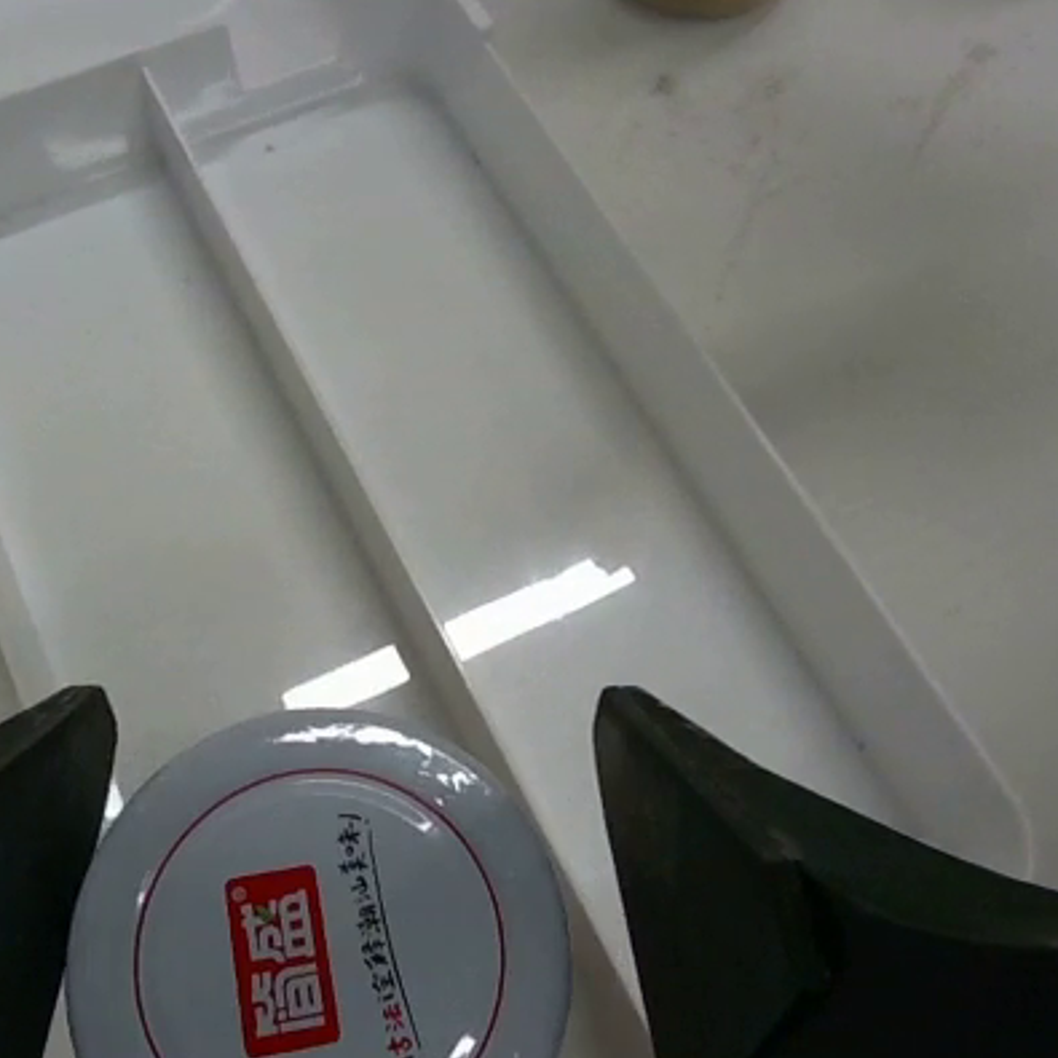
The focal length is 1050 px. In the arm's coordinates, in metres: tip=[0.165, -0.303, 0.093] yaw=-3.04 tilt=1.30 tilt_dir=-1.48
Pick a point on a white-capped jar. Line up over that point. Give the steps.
White-capped jar: at (317, 968)
Spot straight below the gripper: (352, 829)
Error right in the picture: about -0.003 m
Error up in the picture: about -0.037 m
Picture right, in the arm's axes = (cos(yaw), sin(yaw)) = (cos(-3.04), sin(-3.04)) = (-0.995, -0.101)
Picture up, in the arm's axes = (-sin(yaw), cos(yaw)) = (0.101, -0.995)
Move = error right * picture right + error up * picture up = -0.003 * (-0.995, -0.101) + (-0.037) * (0.101, -0.995) = (-0.001, 0.037) m
New position = tip + move = (0.165, -0.303) + (-0.001, 0.037) = (0.164, -0.266) m
Length of the move = sqrt((-0.001)^2 + 0.037^2) = 0.037 m
Already lined up (within 0.02 m)? 0.037 >= 0.02, so no
